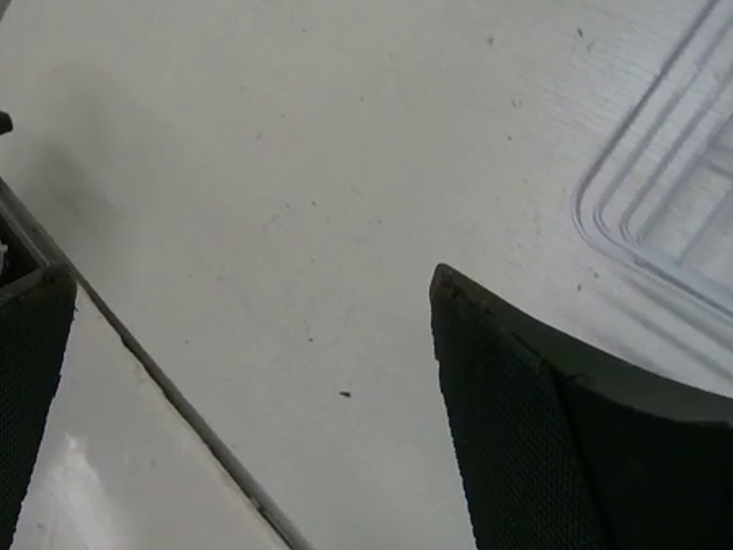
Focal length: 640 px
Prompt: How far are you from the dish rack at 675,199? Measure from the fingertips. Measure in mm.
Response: 294

